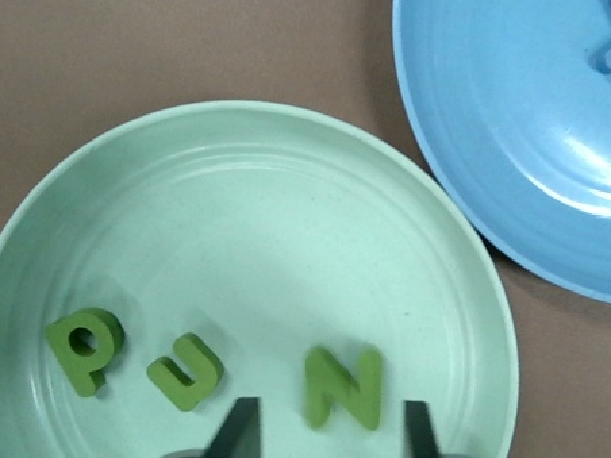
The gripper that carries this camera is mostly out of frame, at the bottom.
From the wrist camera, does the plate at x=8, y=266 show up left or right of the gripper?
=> left
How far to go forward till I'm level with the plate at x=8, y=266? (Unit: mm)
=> 26
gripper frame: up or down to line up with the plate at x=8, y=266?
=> up
